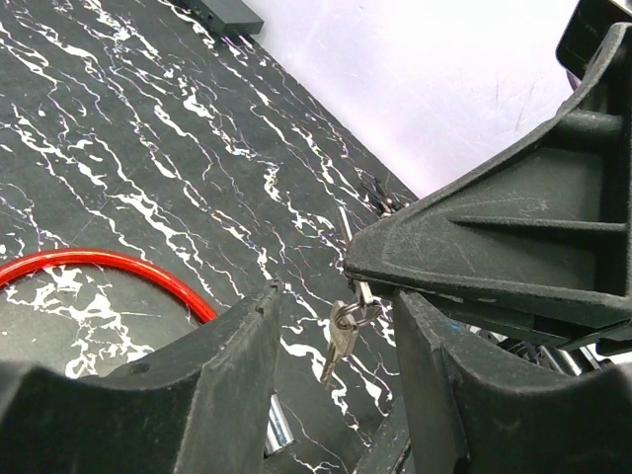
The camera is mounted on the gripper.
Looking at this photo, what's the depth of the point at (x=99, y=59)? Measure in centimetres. 52 centimetres
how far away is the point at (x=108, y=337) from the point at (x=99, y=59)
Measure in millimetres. 355 millimetres
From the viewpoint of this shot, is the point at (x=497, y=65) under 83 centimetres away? yes
